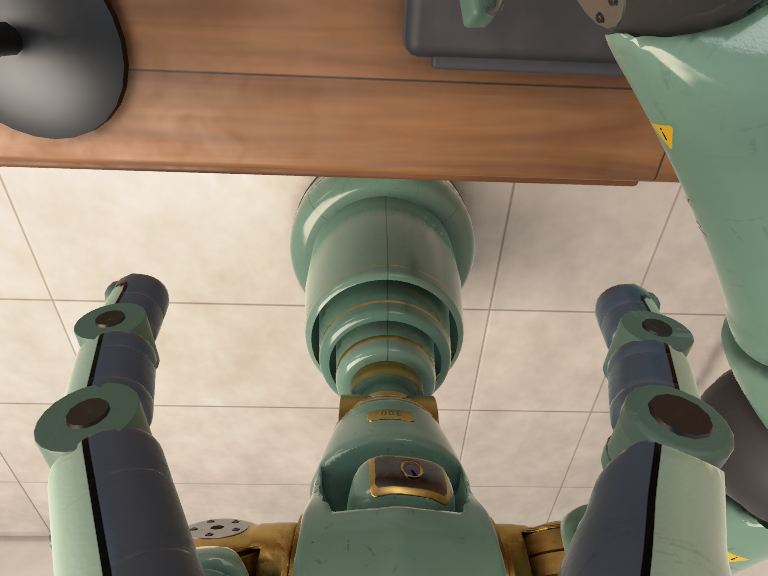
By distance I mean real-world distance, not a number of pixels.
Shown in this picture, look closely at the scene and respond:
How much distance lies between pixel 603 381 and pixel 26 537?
2.571 meters

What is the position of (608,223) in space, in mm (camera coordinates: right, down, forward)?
(633, -182, 1245)

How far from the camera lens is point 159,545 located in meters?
0.043

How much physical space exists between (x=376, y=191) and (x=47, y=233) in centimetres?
95.7

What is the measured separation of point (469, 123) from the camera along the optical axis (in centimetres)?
38.0

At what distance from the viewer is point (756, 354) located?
7.36 inches

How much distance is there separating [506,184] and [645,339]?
117.9 centimetres

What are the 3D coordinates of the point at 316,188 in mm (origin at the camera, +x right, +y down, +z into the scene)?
(-159, -235, 1042)

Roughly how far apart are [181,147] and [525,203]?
1005 millimetres

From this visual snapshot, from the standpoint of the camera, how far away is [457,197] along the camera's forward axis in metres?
1.061

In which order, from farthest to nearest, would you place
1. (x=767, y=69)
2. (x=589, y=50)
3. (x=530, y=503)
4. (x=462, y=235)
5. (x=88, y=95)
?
(x=530, y=503) → (x=462, y=235) → (x=88, y=95) → (x=589, y=50) → (x=767, y=69)

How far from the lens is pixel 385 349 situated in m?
0.688

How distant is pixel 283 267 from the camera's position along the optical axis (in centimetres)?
130.3

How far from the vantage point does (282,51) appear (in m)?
0.350

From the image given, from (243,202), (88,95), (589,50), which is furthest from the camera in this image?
(243,202)

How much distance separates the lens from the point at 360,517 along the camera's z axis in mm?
392

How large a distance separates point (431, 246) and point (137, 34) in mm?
611

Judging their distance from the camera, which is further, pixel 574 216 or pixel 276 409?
pixel 276 409

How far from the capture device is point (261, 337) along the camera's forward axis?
143.8 cm

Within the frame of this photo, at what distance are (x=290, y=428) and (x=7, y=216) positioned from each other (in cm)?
109.3

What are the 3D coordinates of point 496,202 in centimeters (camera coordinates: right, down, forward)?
(30.8, -23.4, 120.8)

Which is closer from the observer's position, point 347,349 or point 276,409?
point 347,349

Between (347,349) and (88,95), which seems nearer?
(88,95)
